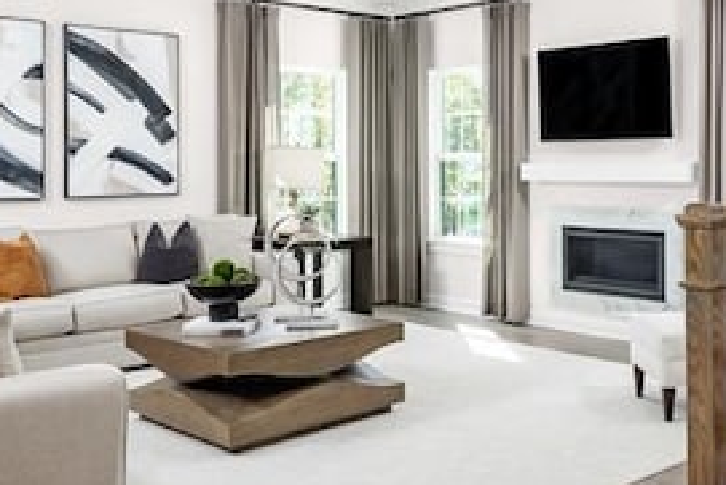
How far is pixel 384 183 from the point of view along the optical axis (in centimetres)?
826

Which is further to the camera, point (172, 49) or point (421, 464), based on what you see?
point (172, 49)

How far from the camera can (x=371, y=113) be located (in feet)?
26.7

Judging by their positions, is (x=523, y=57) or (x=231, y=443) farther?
(x=523, y=57)

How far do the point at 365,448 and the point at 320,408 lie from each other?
375 mm

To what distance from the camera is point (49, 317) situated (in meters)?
5.56

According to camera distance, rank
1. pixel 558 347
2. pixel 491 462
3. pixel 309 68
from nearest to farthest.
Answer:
pixel 491 462
pixel 558 347
pixel 309 68

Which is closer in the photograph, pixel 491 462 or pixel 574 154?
pixel 491 462

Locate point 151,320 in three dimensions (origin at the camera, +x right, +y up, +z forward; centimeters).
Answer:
(-122, -45, 594)

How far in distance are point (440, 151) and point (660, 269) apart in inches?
101

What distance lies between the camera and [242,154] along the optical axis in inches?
286

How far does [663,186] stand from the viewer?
6135 millimetres

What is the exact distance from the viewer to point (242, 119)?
23.8ft

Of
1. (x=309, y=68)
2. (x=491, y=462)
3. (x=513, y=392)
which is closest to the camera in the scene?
(x=491, y=462)

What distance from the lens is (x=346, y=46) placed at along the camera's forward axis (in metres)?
8.01

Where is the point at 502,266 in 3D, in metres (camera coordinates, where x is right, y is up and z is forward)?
(1.12, -0.19, 7.37)

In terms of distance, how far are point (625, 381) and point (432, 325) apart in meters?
2.27

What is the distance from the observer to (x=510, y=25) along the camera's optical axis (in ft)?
23.3

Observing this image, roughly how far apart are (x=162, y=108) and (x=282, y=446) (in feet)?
10.9

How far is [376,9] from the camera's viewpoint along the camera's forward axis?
8.19m

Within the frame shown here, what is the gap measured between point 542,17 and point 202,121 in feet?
8.74

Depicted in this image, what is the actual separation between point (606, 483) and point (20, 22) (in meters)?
4.67

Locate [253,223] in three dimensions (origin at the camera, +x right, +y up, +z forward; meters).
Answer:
(-0.74, 0.15, 6.83)
